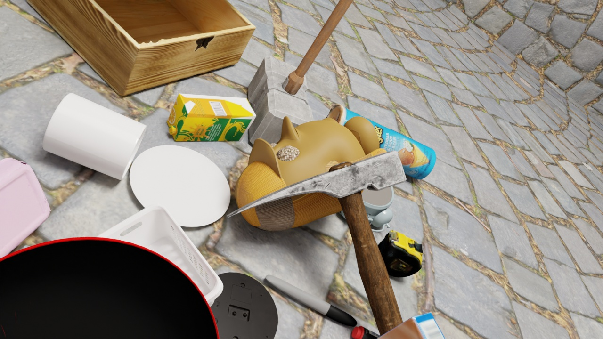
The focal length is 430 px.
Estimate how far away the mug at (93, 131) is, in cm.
53.4
